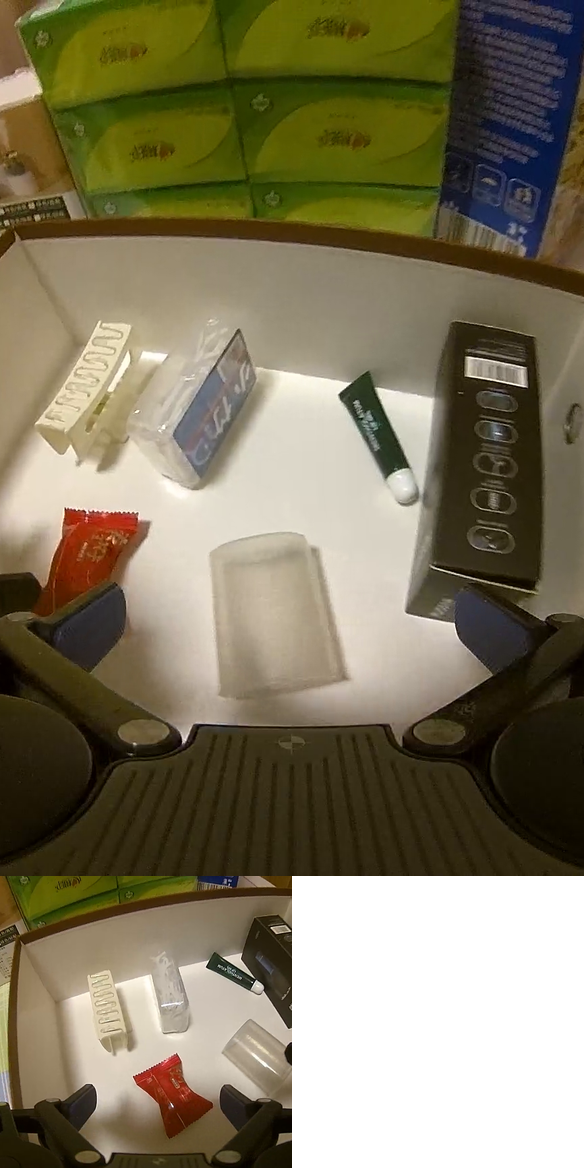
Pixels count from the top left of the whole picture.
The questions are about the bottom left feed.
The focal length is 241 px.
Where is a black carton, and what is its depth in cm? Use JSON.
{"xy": [288, 970], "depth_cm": 23.8}
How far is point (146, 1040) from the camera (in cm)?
27.0
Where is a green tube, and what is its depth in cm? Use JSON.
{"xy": [233, 973], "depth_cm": 29.9}
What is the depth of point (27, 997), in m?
0.195
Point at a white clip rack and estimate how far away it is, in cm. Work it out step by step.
Pixel: (108, 1012)
Edges: (93, 1015), (121, 1008)
Span in the image = sqrt((121 - 93)**2 + (1015 - 1008)**2) = 29 px
Actual span ~ 2.9 cm
Distance from the camera = focal length * actual span / span in the image = 241 * 2.9 / 29 = 24.1 cm
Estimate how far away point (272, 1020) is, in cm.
28.2
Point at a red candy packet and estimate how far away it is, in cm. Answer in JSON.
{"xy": [172, 1099], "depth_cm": 22.0}
